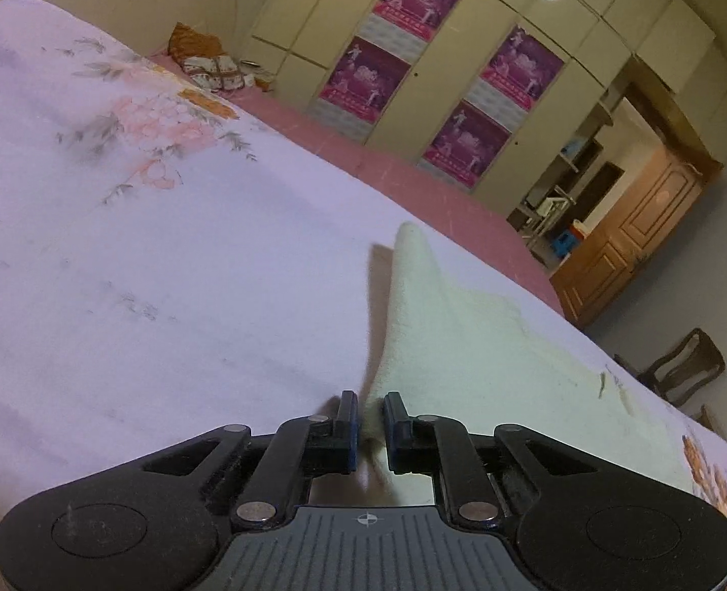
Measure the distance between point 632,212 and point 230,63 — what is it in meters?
3.142

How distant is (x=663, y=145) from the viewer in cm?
243.1

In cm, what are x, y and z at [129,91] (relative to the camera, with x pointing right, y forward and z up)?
(-17.2, 21.2, 15.2)

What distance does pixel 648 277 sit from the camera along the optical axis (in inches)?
96.54

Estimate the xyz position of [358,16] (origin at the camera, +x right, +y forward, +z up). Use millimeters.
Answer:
(-31, 1790, 1635)

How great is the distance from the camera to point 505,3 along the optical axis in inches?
64.02

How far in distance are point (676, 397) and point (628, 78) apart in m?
2.285

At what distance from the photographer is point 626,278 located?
2.384 m

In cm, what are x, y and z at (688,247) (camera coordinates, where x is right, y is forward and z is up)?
(251.0, 212.6, 40.5)

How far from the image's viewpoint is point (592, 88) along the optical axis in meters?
1.844

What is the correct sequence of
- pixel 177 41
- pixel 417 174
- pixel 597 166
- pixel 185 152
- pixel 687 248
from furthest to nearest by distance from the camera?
pixel 597 166 → pixel 687 248 → pixel 417 174 → pixel 177 41 → pixel 185 152

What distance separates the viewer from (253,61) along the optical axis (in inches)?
77.95

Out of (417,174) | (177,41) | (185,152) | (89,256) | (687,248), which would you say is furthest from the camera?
(687,248)

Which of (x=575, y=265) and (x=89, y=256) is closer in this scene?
(x=89, y=256)

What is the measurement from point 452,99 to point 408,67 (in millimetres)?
329

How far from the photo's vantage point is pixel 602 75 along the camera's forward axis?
5.834 feet

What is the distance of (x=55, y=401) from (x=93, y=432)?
0.053ft

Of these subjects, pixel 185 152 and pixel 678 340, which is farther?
pixel 678 340

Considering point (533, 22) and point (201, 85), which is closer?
point (201, 85)

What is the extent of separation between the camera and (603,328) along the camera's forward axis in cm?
271.1

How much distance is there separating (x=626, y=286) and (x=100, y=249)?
3085mm

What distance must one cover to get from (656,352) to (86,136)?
10.001 ft

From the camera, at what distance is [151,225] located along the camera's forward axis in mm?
162
